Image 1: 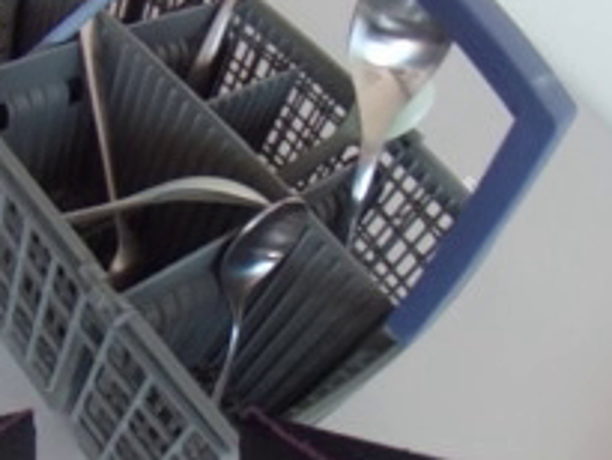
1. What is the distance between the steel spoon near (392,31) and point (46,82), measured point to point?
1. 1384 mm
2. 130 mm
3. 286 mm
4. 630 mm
2
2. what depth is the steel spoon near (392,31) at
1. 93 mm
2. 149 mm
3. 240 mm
3
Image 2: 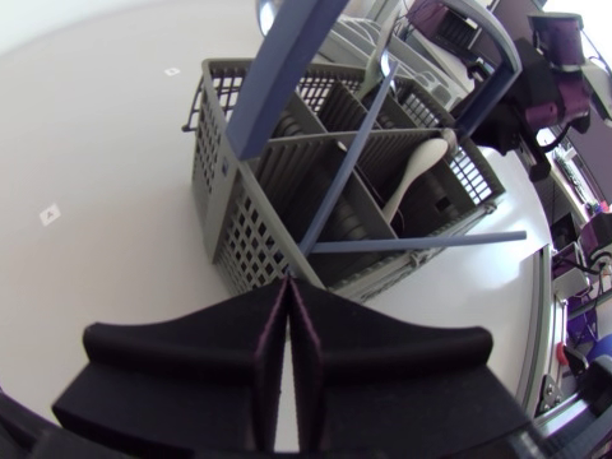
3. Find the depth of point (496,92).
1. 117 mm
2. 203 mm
2
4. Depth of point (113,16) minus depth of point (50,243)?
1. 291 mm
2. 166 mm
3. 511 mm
2
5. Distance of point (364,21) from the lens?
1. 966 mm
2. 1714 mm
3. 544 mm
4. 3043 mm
3
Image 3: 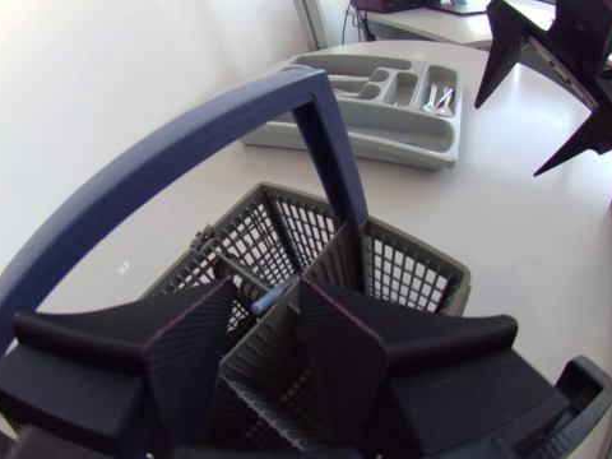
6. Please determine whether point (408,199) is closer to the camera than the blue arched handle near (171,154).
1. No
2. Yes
1
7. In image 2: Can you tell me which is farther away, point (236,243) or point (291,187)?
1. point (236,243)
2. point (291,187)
2
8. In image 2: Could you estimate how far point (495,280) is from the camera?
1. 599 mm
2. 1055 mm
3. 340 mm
3
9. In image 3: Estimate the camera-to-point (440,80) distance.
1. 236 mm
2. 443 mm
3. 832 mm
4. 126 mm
2
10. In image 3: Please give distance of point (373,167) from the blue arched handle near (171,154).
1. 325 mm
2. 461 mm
1
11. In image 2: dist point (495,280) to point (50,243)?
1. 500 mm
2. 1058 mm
1
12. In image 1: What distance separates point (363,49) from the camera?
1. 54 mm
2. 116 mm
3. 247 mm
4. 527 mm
3
